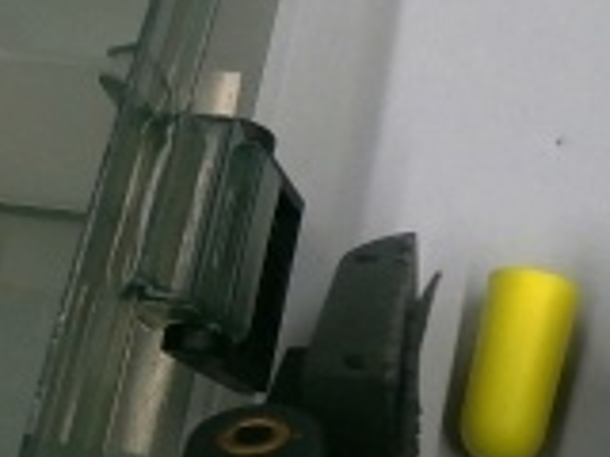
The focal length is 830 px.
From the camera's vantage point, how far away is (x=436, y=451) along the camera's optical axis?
0.358 ft

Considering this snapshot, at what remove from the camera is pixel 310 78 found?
132 millimetres

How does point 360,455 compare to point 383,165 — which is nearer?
point 360,455

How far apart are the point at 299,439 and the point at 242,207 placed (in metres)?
0.035

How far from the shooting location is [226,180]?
0.298 feet

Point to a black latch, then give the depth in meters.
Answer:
(223,298), 0.090 meters

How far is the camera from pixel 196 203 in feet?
0.288

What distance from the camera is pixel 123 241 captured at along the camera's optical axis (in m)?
0.083

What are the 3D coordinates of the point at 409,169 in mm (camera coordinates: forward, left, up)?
(124, -16, 9)

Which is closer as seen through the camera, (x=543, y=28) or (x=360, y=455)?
(x=360, y=455)

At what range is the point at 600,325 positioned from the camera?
0.112m

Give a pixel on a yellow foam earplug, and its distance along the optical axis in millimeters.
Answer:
(516, 367), 101 millimeters

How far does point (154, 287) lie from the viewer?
0.274 ft

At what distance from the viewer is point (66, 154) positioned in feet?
0.350

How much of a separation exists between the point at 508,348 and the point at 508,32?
0.055 m

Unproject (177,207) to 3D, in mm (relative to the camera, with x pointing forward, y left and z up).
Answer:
(87, 12, 2)

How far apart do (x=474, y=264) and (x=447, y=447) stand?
26 mm

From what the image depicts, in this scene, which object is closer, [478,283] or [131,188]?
[131,188]

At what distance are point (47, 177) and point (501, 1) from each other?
2.88 inches
